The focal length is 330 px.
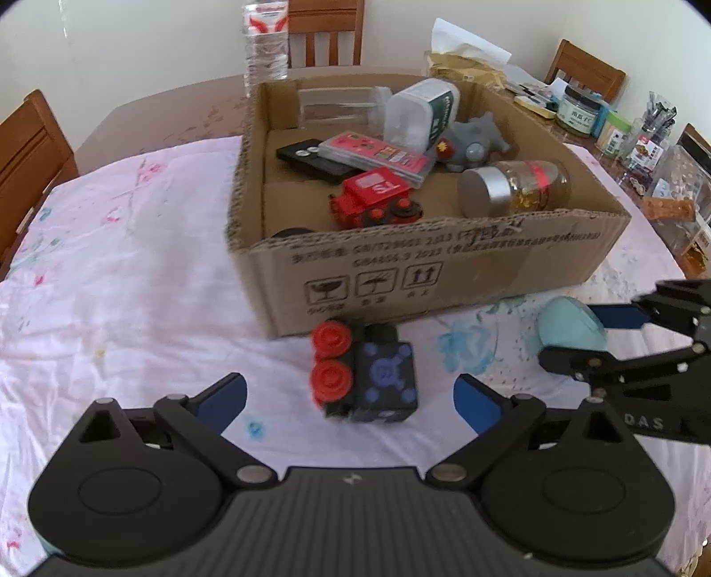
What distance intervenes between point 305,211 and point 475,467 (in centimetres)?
20.3

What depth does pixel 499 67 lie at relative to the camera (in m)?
0.390

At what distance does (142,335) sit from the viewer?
17.9 cm

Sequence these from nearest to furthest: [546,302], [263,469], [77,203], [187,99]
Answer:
[263,469] → [546,302] → [77,203] → [187,99]

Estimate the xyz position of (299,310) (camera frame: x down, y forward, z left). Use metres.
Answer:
(0.006, 0.164, 0.026)

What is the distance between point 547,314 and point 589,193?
108 millimetres

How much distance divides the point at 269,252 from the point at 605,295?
26.4cm

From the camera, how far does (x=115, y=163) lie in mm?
298

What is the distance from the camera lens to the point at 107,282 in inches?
7.92

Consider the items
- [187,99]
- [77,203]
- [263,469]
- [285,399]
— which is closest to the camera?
[263,469]

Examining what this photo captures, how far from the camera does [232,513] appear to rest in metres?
0.046

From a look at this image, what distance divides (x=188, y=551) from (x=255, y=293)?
120 millimetres

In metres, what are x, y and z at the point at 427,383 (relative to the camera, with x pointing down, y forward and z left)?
(0.047, 0.178, -0.042)

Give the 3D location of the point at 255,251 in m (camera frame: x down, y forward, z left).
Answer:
(-0.018, 0.124, 0.038)

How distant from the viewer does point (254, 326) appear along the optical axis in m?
0.191

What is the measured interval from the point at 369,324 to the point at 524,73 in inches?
55.50

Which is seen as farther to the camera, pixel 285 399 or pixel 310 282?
pixel 285 399

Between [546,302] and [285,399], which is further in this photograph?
[546,302]

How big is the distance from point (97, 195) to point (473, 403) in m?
0.386

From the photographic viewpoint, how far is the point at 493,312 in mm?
206

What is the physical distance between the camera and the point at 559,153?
0.221m

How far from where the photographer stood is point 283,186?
9.53 inches

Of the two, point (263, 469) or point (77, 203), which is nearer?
point (263, 469)
